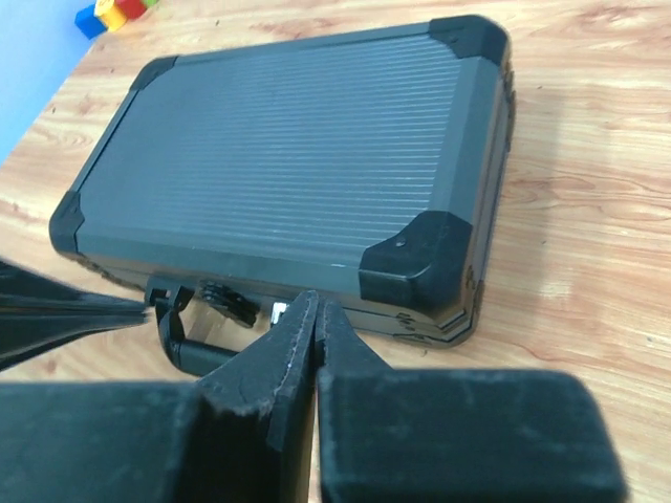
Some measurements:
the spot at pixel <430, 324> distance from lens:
24.1 cm.
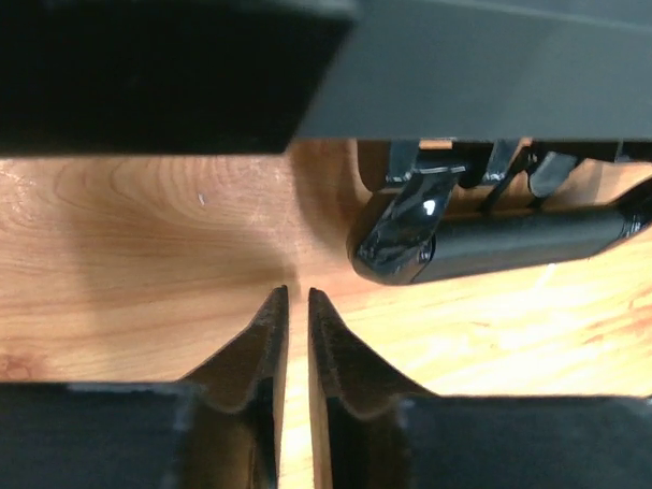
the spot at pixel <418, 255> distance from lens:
14.1 cm.
